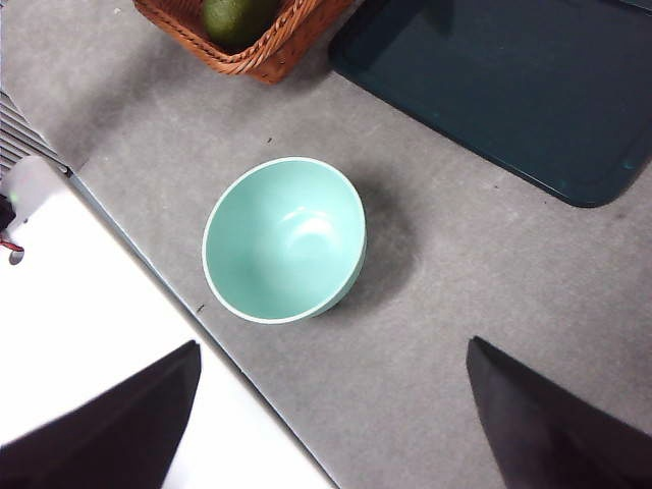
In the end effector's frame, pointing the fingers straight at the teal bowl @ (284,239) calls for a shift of 4 cm left and 6 cm down.
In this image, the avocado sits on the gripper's left.
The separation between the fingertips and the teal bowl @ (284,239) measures 25 cm.
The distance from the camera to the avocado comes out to 41 cm.
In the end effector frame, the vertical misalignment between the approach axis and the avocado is 11 cm up.
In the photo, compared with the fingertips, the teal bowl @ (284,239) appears higher.
